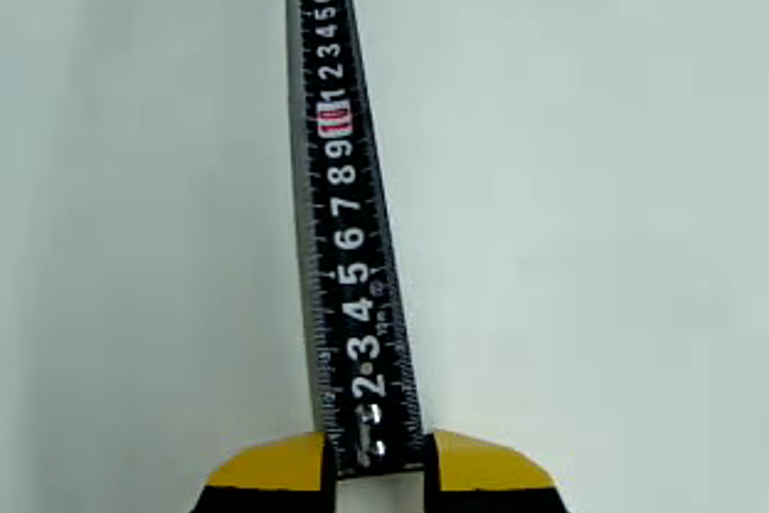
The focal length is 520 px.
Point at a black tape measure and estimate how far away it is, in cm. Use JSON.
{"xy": [358, 346], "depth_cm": 12.2}
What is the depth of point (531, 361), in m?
0.139
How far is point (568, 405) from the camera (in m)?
0.133
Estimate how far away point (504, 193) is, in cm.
16.5
